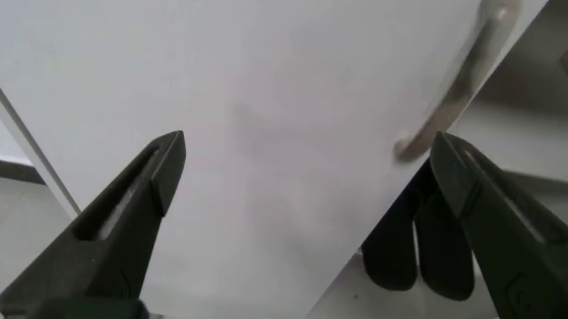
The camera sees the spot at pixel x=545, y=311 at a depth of 7.1 cm.
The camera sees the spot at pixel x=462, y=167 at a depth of 10.4 cm.
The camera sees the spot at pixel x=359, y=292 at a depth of 60.1 cm.
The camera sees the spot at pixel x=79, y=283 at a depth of 6.6 cm.
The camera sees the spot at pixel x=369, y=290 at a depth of 60.7 cm.
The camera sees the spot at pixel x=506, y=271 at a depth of 8.4 cm.
